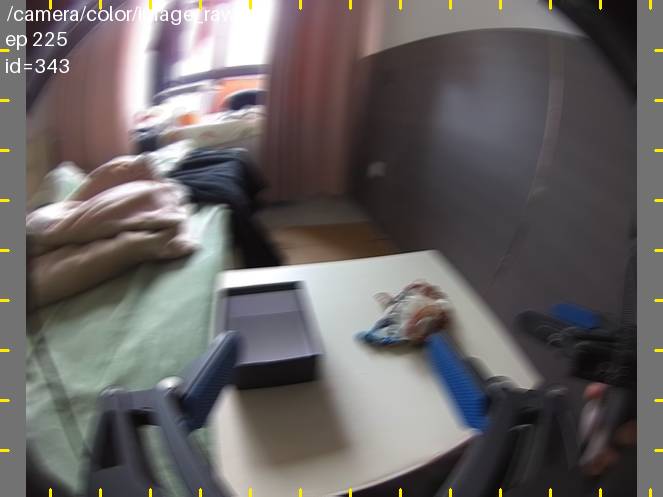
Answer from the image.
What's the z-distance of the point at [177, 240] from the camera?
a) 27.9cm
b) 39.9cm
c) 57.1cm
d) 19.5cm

b)

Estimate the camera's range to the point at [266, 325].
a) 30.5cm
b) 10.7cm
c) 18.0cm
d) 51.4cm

a)

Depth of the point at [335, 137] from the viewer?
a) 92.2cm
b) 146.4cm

b)

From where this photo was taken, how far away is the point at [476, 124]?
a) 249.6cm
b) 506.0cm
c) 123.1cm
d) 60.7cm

d)

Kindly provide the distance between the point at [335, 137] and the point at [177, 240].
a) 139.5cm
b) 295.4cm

a)

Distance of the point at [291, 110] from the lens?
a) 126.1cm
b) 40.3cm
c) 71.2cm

a)

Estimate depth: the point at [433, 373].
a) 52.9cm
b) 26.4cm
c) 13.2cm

b)

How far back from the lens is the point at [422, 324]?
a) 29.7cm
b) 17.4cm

a)

